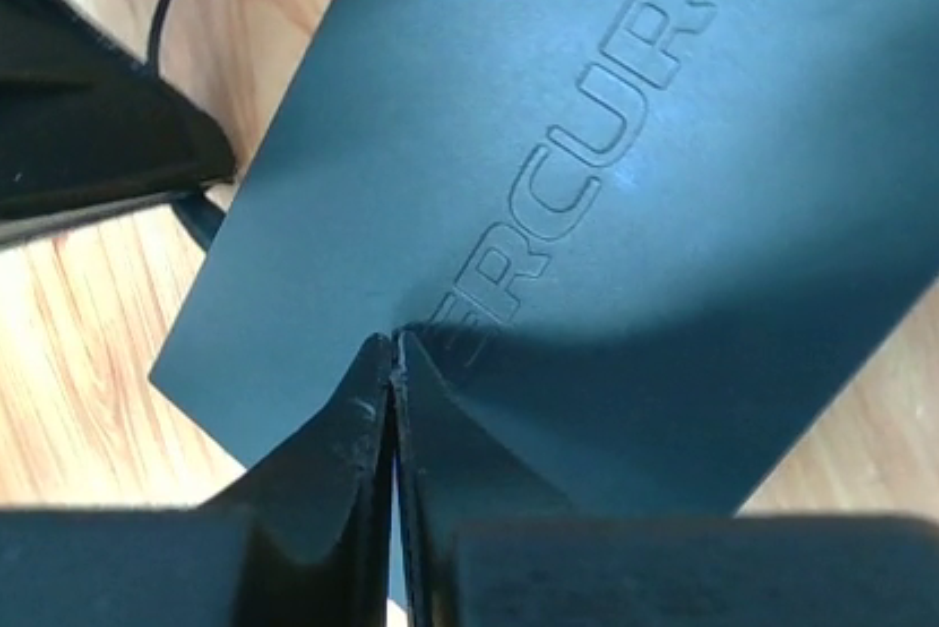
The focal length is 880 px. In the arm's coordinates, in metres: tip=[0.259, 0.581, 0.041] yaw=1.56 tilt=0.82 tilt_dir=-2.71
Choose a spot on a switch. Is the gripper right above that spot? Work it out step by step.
Switch: at (709, 78)
Where the gripper would land: (400, 352)
Error right in the image ≈ 0.049 m
Error up in the image ≈ 0.045 m
Image right, in the arm's axes = (cos(yaw), sin(yaw)) = (cos(1.56), sin(1.56)) = (0.011, 1.000)
Image up, in the arm's axes = (-sin(yaw), cos(yaw)) = (-1.000, 0.011)
Move = error right · image right + error up · image up = 0.049 · (0.011, 1.000) + 0.045 · (-1.000, 0.011) = (-0.044, 0.049) m
Target = tip + move = (0.259, 0.581) + (-0.044, 0.049) = (0.215, 0.630) m
Distance to move = √((-0.044)² + 0.049²) = 0.066 m
Lined up (within 0.02 m)? 0.066 ≥ 0.02, so no
